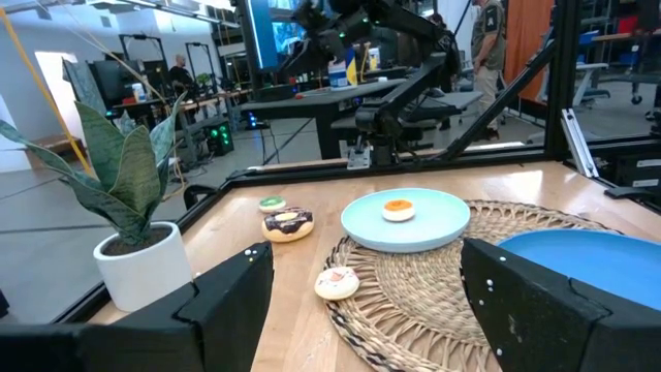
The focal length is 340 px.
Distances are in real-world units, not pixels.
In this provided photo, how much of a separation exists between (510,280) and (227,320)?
65mm

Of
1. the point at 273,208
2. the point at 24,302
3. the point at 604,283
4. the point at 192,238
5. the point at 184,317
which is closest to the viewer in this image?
the point at 184,317

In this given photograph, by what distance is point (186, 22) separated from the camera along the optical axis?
4628 mm

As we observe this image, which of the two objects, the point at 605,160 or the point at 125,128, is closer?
the point at 125,128

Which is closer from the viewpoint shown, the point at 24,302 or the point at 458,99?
the point at 458,99

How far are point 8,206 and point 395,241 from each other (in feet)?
16.737

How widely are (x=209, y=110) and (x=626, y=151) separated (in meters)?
4.596

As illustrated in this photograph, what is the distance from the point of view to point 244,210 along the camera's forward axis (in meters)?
0.653

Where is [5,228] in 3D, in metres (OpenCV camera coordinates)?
(-3.098, 0.374, 3.132)

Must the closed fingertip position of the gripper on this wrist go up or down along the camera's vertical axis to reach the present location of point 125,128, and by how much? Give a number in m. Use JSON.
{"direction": "up", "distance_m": 0.082}

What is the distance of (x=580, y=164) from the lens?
59.7 cm

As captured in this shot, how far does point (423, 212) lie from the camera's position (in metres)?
0.521

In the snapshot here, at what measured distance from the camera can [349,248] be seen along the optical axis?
45.9cm

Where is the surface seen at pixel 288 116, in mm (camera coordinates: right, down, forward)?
(-152, -248, 1137)

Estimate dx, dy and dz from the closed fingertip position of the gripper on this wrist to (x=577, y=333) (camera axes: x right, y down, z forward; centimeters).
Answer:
(3.4, 0.7, -4.9)

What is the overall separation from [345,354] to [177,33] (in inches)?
209.41

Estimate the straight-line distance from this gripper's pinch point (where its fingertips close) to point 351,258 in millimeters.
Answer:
334

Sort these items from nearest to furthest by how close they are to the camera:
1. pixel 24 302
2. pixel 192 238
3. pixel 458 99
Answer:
pixel 192 238, pixel 458 99, pixel 24 302

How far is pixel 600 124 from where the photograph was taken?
3.088m

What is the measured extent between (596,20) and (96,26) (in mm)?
6110

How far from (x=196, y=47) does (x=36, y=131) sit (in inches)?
85.47

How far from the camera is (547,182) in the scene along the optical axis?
58.2 centimetres

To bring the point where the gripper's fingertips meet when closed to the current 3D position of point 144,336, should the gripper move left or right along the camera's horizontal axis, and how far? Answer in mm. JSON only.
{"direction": "left", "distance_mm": 36}

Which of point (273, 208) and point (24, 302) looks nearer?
point (273, 208)

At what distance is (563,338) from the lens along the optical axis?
0.064 m

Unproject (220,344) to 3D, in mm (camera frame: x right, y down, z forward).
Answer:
(-23, 32, 68)

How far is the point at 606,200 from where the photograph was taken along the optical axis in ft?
1.624
